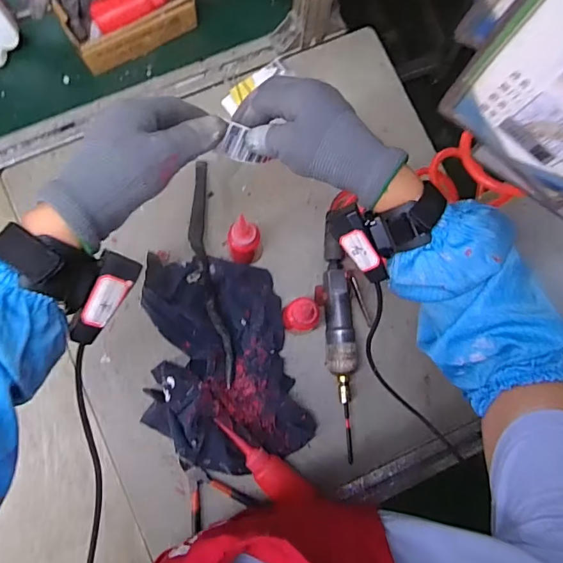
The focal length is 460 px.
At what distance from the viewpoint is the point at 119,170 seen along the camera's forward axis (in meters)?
0.303

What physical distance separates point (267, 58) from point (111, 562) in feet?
2.408

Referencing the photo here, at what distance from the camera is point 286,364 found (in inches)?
25.52

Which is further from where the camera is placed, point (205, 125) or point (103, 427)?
point (103, 427)

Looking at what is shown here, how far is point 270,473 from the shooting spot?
0.588 m

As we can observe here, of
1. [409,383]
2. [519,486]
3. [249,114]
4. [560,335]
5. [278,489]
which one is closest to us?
[519,486]

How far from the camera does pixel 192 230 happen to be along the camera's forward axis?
651mm

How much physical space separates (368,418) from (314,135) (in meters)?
0.429

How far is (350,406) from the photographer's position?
64.0 cm

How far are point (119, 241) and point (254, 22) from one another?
393mm

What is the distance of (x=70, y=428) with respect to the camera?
0.614 m

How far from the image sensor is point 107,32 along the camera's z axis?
0.644 meters

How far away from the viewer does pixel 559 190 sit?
21.7 cm

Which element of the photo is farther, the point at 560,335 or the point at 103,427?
the point at 103,427

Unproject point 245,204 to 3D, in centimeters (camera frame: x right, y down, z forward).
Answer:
(-5.3, -11.3, 67.3)

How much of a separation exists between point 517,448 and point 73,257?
0.319 metres

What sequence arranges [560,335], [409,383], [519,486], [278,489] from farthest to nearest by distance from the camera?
[409,383] > [278,489] > [560,335] > [519,486]

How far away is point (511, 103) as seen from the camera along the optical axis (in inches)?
7.87

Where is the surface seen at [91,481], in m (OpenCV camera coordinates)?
(-0.252, 0.265, 0.611)

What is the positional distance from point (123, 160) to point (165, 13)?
450 mm

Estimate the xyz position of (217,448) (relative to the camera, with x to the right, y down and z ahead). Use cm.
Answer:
(-8.2, 21.4, 59.2)

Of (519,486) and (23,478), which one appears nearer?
(519,486)

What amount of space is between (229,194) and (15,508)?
508 millimetres
